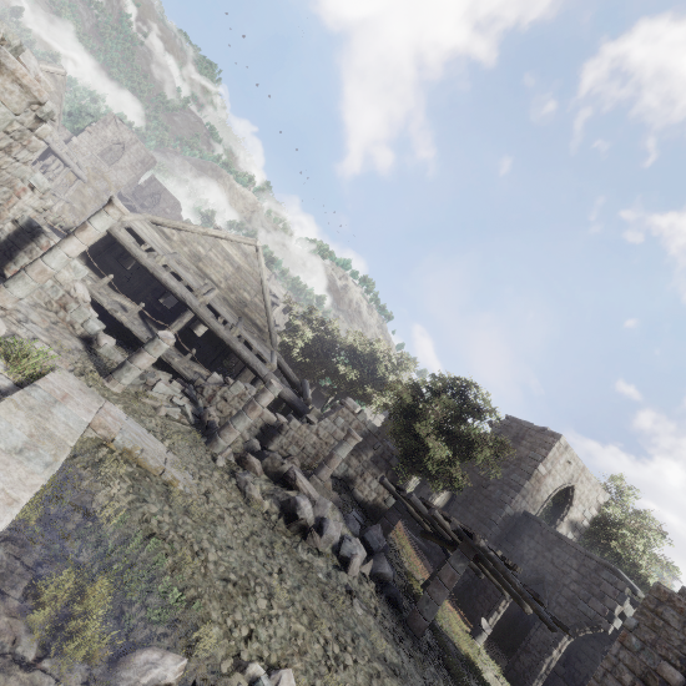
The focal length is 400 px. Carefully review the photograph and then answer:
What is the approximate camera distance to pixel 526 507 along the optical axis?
889 inches

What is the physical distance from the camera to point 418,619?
1170 centimetres

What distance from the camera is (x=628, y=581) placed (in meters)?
17.2

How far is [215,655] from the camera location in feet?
20.7

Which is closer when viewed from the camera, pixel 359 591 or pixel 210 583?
pixel 210 583

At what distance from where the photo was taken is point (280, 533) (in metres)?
10.8

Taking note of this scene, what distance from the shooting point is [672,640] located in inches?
387

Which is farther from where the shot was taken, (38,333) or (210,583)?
(38,333)

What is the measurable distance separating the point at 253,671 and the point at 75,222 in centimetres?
2044

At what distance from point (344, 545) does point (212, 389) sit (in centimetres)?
706

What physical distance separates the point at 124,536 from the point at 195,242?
1448 cm

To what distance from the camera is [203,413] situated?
1377 cm

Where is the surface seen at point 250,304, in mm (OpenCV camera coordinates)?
(-4555, -1915, 19458)

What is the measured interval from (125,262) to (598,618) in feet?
90.6

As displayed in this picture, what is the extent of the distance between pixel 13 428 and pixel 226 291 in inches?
547

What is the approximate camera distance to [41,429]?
633 cm

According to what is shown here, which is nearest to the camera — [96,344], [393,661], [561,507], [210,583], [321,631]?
[210,583]

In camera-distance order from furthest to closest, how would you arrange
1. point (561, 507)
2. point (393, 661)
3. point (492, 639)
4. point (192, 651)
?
point (561, 507)
point (492, 639)
point (393, 661)
point (192, 651)

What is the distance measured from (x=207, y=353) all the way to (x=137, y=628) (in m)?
14.1

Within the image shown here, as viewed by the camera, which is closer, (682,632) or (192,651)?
(192,651)

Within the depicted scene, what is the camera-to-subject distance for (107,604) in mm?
5577

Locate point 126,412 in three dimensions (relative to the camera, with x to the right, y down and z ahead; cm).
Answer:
(-574, 180, 1068)

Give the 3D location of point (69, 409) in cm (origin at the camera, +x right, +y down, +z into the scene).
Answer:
(-530, 127, 778)
